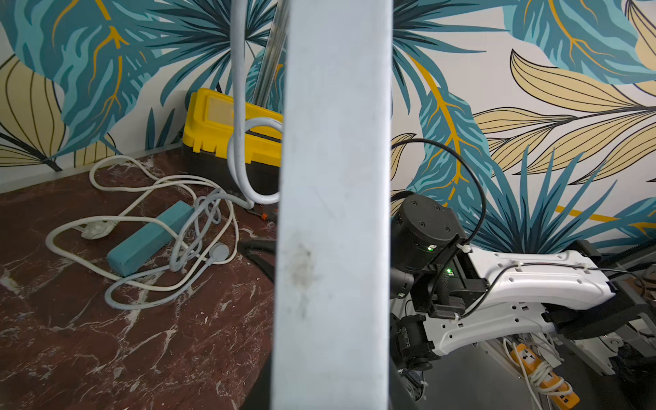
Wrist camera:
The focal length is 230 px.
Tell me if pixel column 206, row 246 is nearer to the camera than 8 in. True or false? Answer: False.
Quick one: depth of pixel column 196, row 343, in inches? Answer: About 15.8 in.
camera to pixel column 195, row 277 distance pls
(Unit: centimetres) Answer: About 45.9 cm.
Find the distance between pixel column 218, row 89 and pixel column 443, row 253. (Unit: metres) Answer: About 0.717 m.
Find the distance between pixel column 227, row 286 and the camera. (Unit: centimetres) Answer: About 48.5 cm.
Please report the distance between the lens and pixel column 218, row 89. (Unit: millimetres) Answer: About 675 mm.
